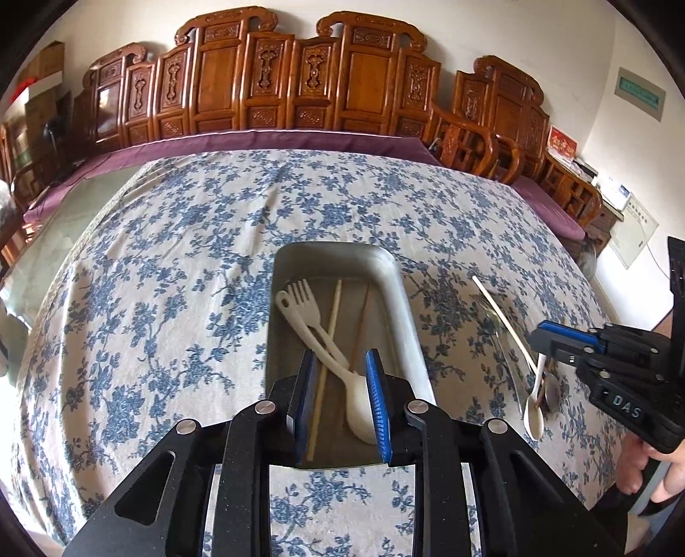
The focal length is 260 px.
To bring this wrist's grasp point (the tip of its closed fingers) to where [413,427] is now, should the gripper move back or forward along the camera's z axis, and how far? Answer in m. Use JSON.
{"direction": "back", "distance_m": 0.056}

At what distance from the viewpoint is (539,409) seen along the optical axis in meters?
0.213

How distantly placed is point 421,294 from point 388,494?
22.7 cm

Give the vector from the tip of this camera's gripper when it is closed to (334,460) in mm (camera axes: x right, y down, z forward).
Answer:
(-6, 102, 51)

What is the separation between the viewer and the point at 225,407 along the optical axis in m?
0.198

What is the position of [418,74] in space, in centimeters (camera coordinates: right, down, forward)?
(36.0, -102.8, 89.4)

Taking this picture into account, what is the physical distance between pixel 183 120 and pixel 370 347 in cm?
135.4

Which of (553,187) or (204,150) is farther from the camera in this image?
(553,187)

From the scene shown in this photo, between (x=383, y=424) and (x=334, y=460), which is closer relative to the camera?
(x=383, y=424)

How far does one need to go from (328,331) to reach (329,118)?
3.694 ft

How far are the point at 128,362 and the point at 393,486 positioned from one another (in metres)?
0.280

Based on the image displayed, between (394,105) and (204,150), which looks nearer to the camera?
(204,150)

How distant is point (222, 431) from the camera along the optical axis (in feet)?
0.236

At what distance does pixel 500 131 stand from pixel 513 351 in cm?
140.3

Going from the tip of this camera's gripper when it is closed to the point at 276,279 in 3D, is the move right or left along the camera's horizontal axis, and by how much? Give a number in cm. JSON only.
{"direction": "left", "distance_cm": 6.2}

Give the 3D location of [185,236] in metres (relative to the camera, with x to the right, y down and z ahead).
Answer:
(-0.226, -0.079, 0.326)

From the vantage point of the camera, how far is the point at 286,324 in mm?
258

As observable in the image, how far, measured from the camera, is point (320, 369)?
0.767 ft

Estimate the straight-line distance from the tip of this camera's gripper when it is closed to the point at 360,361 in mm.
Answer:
120

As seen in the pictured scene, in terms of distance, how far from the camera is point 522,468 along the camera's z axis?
4.9 cm

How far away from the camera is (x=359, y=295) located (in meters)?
0.295

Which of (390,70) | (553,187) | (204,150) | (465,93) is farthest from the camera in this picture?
(553,187)

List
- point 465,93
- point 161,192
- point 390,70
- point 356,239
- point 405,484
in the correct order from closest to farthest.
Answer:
point 405,484 → point 356,239 → point 161,192 → point 390,70 → point 465,93

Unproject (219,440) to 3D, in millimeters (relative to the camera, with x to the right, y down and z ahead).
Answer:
(-40, 48, 69)

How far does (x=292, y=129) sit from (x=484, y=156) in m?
0.832

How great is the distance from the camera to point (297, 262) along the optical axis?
0.889 ft

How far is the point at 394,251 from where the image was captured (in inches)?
14.08
